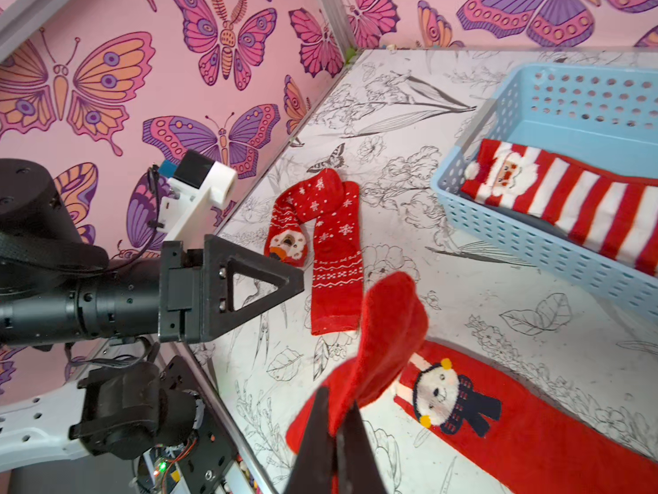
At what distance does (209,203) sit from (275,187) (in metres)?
0.356

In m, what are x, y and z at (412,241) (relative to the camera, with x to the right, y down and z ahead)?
(0.118, -0.008, 0.422)

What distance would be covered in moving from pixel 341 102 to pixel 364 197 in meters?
0.269

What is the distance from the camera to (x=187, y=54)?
0.542 meters

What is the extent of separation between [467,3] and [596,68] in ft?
0.987

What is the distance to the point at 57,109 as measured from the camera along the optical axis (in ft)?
1.488

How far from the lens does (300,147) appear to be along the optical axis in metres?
0.640

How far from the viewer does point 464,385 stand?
314 mm

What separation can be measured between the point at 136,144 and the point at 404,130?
482 millimetres

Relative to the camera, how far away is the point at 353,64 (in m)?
0.699

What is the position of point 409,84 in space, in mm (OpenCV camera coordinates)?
(158, -299, 578)

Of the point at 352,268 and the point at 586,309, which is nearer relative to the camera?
the point at 586,309

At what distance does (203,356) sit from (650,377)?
1.771 feet

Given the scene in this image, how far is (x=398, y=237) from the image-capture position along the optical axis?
1.424ft

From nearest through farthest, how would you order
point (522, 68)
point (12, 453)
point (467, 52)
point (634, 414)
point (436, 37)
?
point (634, 414) → point (12, 453) → point (522, 68) → point (467, 52) → point (436, 37)

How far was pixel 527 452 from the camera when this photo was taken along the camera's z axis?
0.269 meters

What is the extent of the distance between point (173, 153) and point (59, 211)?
45.8 cm

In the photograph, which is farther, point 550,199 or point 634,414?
point 550,199

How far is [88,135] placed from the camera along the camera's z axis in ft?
1.607

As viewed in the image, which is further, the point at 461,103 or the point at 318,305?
the point at 461,103

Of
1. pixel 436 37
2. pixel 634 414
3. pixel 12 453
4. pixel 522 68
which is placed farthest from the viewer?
pixel 436 37

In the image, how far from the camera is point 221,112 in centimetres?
62.0

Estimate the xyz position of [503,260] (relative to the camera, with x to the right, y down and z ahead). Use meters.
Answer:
(0.209, 0.014, 0.357)
